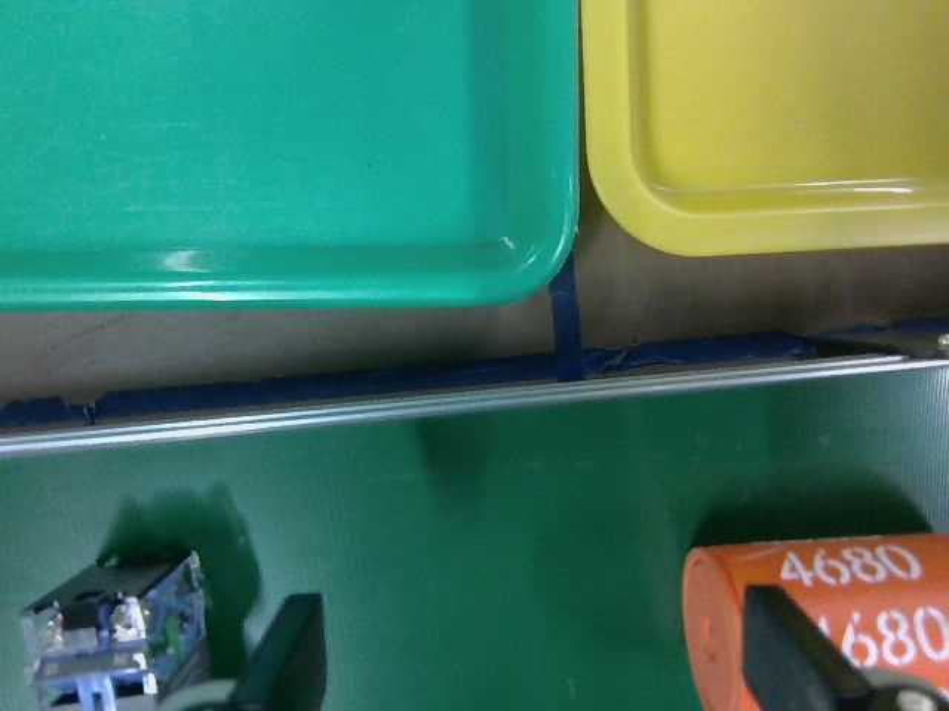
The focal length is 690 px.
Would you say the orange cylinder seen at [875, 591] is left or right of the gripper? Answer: Right.
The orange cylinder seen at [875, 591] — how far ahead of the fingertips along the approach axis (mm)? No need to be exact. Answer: 10mm.
